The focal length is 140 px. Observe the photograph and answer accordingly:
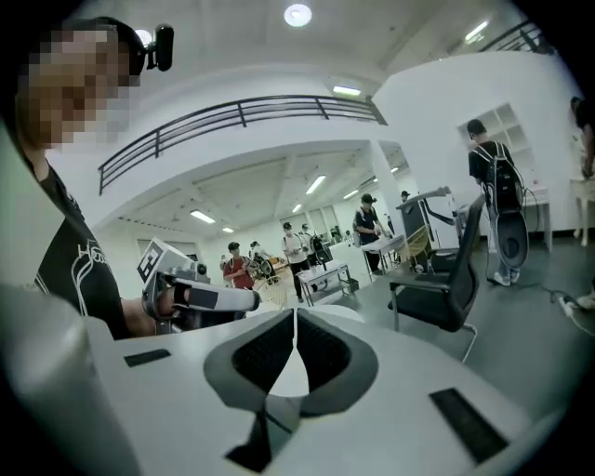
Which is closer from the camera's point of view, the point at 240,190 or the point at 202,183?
the point at 202,183

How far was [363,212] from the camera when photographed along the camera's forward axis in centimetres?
245.9

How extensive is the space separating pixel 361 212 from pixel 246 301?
2733 millimetres

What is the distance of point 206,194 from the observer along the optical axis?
8.855ft

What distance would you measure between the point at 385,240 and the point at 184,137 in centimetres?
384.0

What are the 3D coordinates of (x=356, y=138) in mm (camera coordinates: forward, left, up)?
(2079, -1077, 1844)

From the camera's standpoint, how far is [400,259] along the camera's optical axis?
2437mm

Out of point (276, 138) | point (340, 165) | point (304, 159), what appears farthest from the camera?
point (340, 165)

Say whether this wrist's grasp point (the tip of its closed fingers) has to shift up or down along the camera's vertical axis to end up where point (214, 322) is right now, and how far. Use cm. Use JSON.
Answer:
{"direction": "down", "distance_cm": 3.6}

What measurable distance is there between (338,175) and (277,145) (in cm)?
287.2

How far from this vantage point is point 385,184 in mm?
2265

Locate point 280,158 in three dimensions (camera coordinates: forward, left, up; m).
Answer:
(2.476, 0.308, 1.611)

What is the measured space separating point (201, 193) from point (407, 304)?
137.60 inches

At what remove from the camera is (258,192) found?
146.29 inches

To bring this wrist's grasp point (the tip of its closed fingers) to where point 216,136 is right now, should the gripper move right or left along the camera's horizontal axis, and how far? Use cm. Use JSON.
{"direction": "left", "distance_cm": 110.5}

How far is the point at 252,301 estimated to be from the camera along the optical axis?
0.145 meters

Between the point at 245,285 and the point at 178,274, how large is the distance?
2.139 metres

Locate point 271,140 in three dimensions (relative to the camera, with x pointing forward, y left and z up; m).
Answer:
(1.729, 0.345, 1.432)

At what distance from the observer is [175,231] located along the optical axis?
3890 millimetres

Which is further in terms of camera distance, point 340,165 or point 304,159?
point 340,165

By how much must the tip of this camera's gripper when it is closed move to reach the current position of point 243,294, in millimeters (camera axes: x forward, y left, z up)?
(36, 51, -4)

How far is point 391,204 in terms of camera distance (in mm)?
2280

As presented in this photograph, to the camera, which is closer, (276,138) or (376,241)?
(276,138)

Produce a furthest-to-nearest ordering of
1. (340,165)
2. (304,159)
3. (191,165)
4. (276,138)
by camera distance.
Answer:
(340,165) > (304,159) > (276,138) > (191,165)

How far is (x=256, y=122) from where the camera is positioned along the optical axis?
187.9 centimetres

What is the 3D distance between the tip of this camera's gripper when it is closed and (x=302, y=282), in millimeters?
1885

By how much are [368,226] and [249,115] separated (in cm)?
289.7
